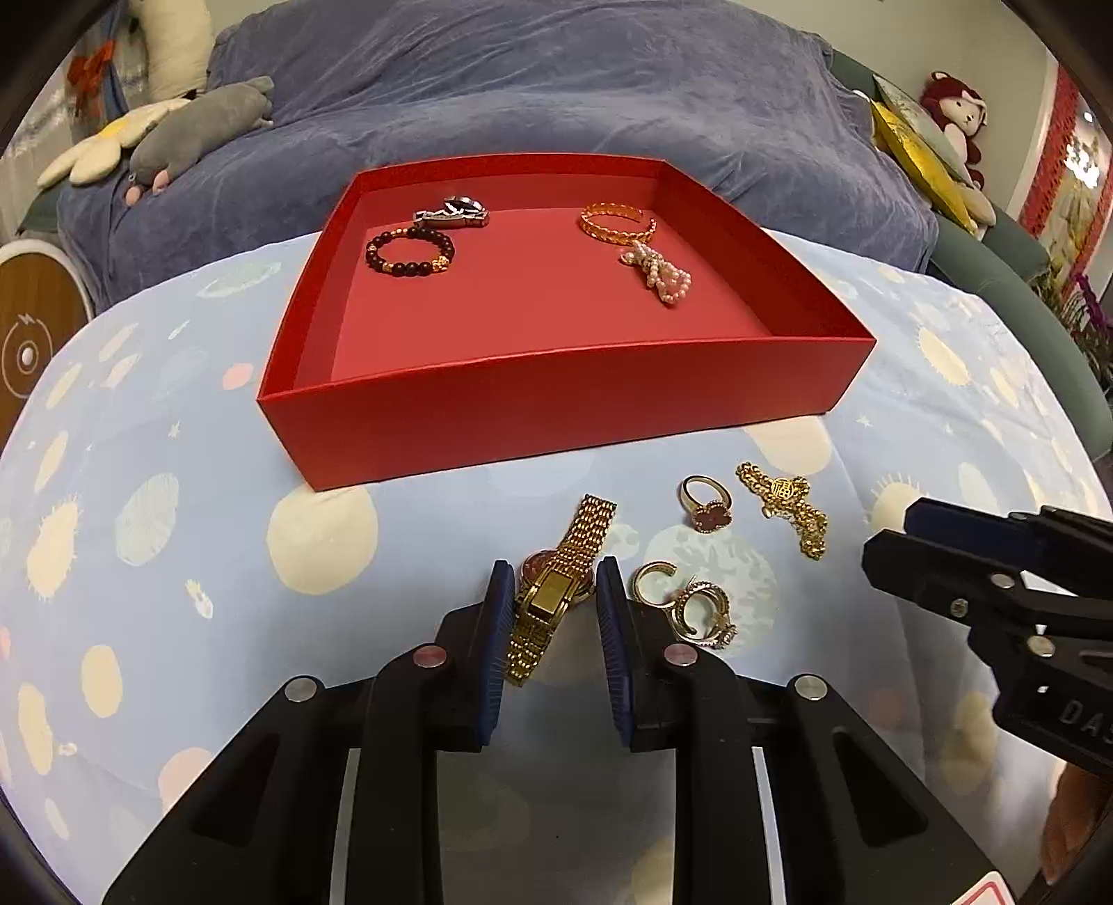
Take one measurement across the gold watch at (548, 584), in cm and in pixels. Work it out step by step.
True size ≈ 1.2 cm
Opposite edges: (535, 577), (572, 598)
Size in the image = √((572 − 535)² + (598 − 577)²) = 43 px
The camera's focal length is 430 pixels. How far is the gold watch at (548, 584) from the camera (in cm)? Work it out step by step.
Depth = focal length × true size ÷ size in the image = 430 × 1.2 ÷ 43 = 12.0 cm
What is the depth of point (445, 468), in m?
0.151
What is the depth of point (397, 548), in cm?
13.4
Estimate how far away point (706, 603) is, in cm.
13.1
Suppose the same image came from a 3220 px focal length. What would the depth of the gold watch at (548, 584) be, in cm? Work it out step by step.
Depth = focal length × true size ÷ size in the image = 3220 × 1.2 ÷ 43 = 89.9 cm
